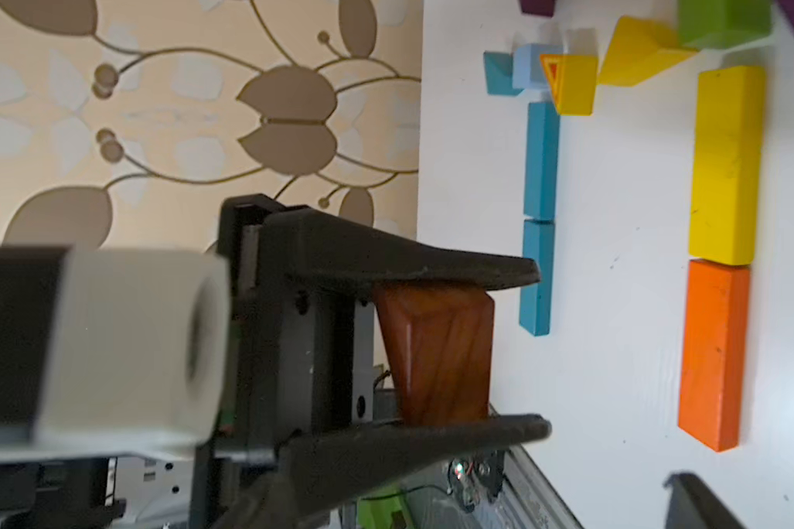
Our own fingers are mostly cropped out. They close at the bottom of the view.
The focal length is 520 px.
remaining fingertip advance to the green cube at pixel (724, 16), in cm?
Around 19 centimetres to go.
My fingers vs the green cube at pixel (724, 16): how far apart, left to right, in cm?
Roughly 11 centimetres to the right.
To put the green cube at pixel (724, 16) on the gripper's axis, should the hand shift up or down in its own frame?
To aim directly at the green cube at pixel (724, 16), the end effector must shift, in its own frame, up.
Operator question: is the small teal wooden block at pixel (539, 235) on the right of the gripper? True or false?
True
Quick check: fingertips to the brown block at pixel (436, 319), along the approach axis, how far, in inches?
Around 3 inches forward.
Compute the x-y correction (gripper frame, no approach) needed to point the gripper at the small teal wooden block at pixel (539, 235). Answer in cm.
Shift 5 centimetres to the right and 11 centimetres down.
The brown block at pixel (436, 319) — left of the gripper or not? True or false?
True
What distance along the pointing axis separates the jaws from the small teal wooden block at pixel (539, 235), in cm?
It's 30 centimetres.
